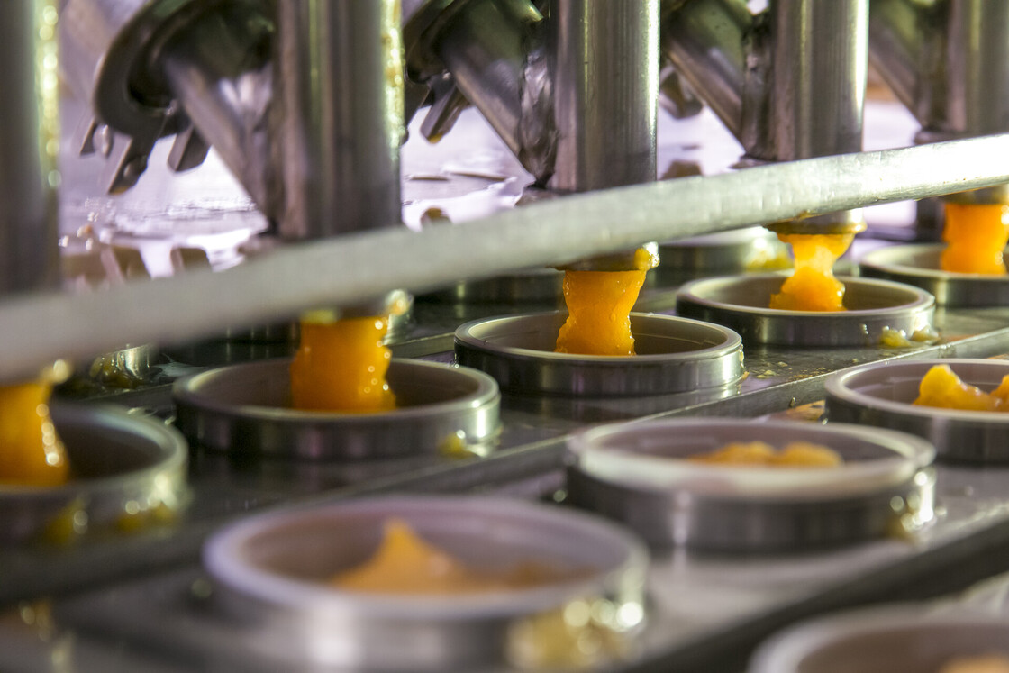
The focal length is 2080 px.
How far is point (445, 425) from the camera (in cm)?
54.6
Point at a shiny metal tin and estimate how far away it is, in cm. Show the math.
Location: (749, 495)
Opposite edges: (568, 477), (931, 491)
Size in pixels = √((931 − 568)² + (491 − 477)²) = 363 px
Physical size ≈ 8.5 cm
Depth = focal length × physical size ÷ size in pixels = 2080 × 8.5 ÷ 363 = 48.7 cm
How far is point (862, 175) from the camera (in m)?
0.574
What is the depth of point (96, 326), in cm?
39.8
